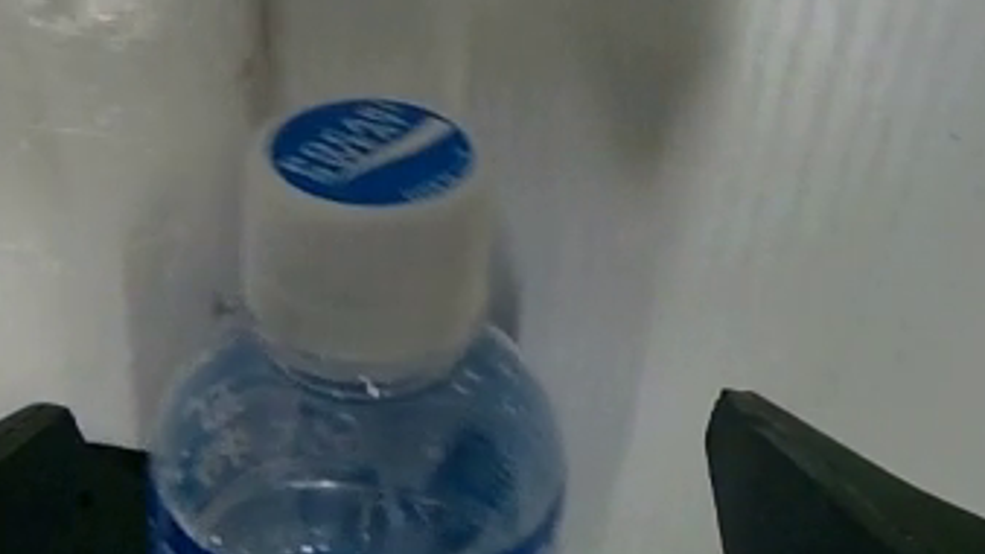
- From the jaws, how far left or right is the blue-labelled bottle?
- left 0.4 centimetres
